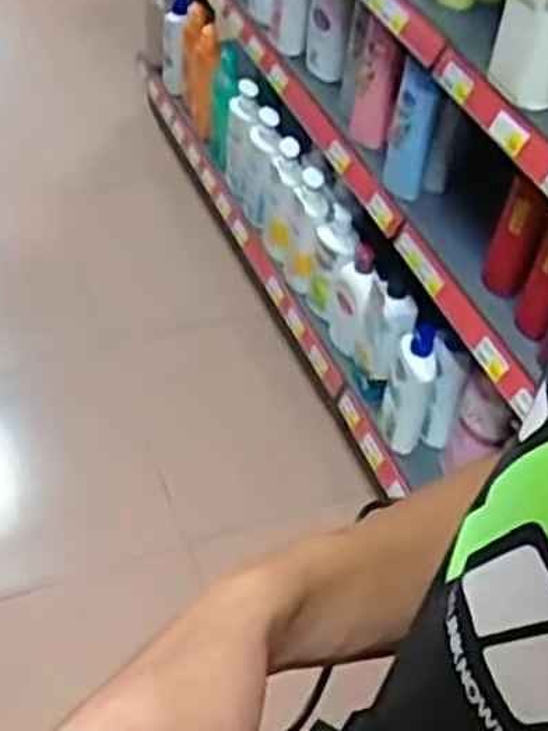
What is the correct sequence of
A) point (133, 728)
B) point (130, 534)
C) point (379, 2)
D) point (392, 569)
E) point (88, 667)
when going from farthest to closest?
point (130, 534) → point (88, 667) → point (379, 2) → point (392, 569) → point (133, 728)

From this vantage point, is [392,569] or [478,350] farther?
[478,350]

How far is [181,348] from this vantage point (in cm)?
207.1

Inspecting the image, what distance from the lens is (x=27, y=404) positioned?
1.957 metres

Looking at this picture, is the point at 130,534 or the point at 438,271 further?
the point at 130,534

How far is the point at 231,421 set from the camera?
2.098 meters

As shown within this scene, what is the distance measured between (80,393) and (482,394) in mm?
911

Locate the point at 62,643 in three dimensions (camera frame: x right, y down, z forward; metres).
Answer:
(-0.351, 0.461, 1.617)

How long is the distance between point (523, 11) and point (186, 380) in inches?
47.73

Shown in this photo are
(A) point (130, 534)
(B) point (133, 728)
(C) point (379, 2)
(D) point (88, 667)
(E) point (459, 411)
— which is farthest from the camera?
(A) point (130, 534)

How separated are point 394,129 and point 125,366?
87.9 centimetres

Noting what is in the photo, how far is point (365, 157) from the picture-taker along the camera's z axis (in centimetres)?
151.8

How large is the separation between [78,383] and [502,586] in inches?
69.71

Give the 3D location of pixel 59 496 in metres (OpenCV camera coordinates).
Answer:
(-0.415, 0.254, 1.877)

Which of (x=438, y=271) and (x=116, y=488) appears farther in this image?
(x=116, y=488)

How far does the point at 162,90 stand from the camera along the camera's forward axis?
2.176m

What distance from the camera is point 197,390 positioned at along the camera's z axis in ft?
6.829

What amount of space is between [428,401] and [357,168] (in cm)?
39.0

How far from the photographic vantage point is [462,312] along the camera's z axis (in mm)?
1362

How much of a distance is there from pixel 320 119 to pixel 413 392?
50.6 cm

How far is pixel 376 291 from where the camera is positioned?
5.115 ft

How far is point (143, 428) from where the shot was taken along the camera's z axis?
202.5cm

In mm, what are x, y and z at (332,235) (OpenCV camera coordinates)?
(101, -227, 1679)
